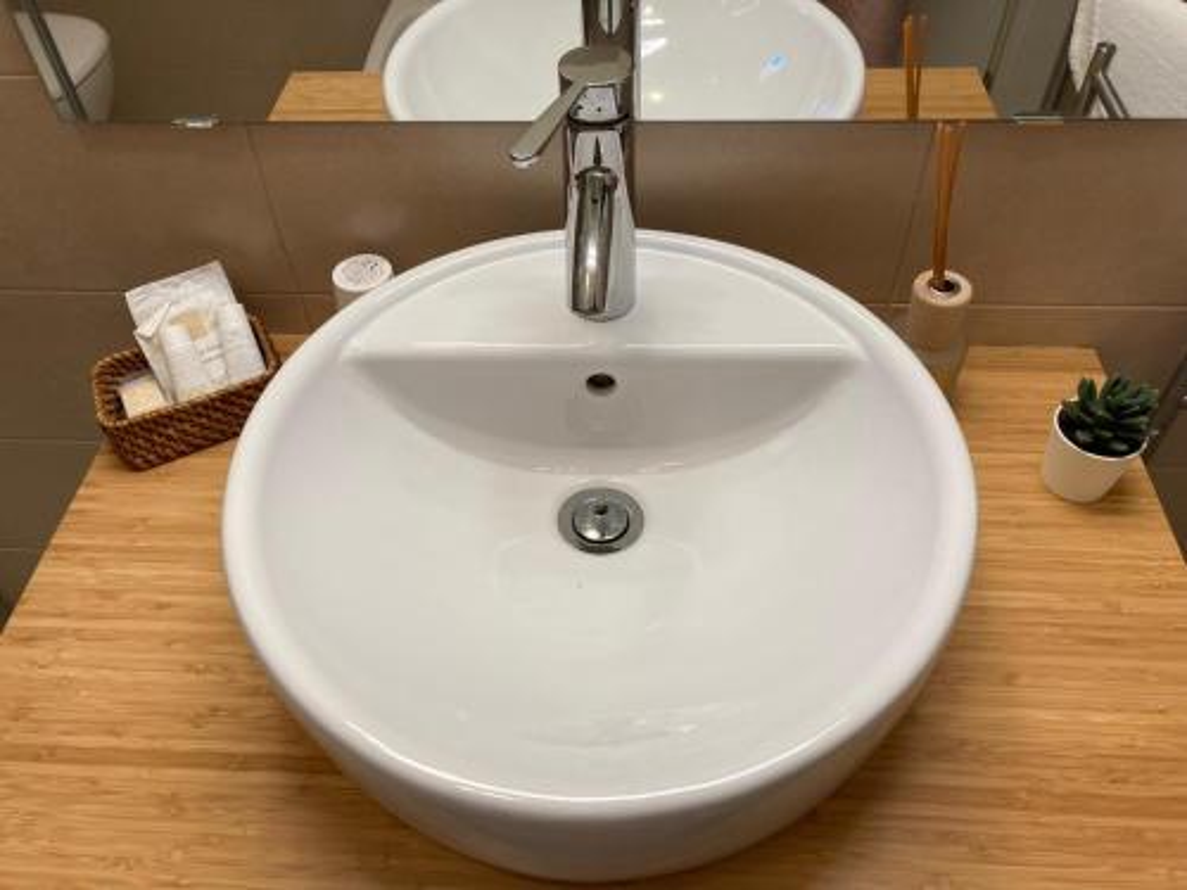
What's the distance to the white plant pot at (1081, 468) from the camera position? 104.5 cm
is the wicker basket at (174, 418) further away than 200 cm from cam No
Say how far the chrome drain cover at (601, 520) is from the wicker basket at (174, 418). 33.0 cm
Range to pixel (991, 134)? 106.6 cm
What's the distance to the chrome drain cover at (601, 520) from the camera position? 105.5 cm
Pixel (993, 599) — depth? 101.2 cm
